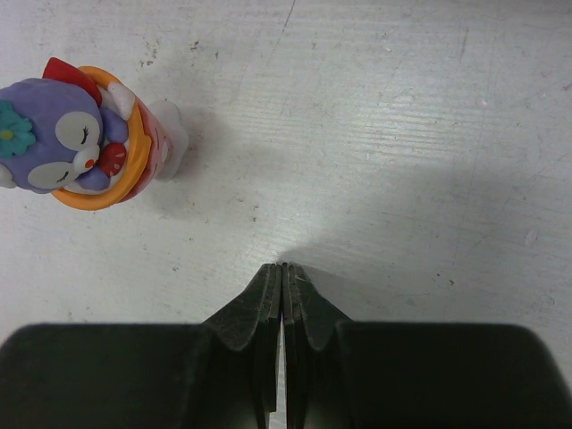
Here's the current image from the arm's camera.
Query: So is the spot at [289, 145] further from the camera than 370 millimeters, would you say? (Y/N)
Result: N
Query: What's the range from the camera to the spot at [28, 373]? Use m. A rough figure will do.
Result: around 0.03 meters
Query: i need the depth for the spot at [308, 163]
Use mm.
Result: around 145 millimeters
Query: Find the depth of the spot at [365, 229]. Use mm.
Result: around 140 millimeters
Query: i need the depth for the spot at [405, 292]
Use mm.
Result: around 137 millimeters
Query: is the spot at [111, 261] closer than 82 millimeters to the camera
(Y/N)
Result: N
